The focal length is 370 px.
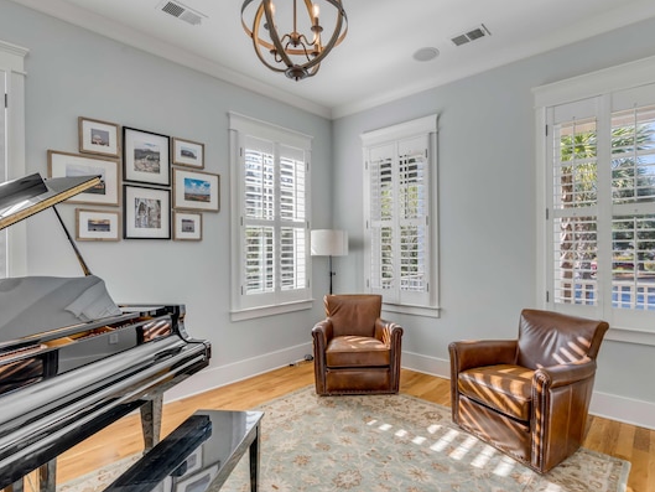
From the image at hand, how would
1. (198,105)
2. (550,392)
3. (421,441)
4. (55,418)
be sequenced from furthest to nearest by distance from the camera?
(198,105), (421,441), (550,392), (55,418)

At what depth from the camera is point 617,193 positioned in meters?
2.76

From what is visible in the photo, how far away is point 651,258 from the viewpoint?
8.58 feet

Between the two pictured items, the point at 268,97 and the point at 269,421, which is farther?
the point at 268,97

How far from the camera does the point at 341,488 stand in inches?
81.0

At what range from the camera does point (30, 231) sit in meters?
2.73

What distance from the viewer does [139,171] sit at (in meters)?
3.25

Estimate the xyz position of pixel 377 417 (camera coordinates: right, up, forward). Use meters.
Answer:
(0.40, -1.35, 2.91)

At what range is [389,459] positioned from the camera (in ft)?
7.61

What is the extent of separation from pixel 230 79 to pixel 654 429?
469 cm

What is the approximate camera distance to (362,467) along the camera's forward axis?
88.3 inches

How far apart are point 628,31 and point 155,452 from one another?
13.6 feet

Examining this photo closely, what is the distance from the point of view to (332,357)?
3290 millimetres

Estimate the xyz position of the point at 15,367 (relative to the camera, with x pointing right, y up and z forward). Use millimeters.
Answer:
(-1111, -435, 1414)

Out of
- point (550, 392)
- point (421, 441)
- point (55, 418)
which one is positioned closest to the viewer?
point (55, 418)

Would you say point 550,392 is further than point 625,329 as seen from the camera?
No

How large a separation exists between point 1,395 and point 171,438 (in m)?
0.72

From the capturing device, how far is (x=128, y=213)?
3184mm

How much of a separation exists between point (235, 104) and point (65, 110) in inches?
59.2

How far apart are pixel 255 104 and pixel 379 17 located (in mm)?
1695

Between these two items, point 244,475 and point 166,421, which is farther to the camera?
point 166,421

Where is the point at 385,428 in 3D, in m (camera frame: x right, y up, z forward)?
(0.44, -1.34, 2.72)

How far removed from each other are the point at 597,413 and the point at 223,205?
3768mm
